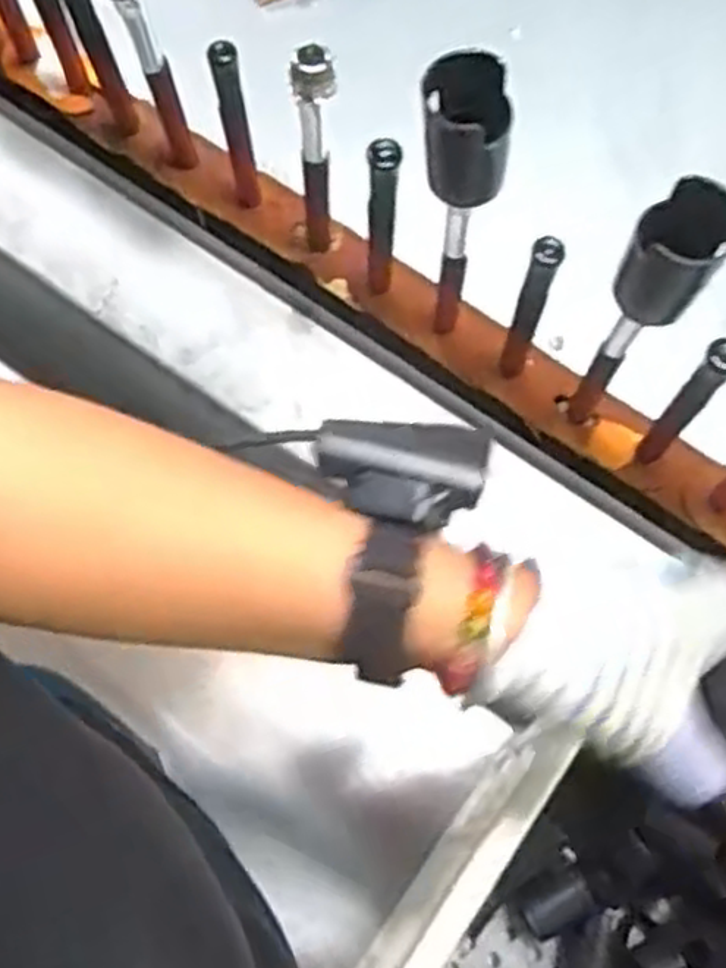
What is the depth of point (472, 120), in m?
0.456
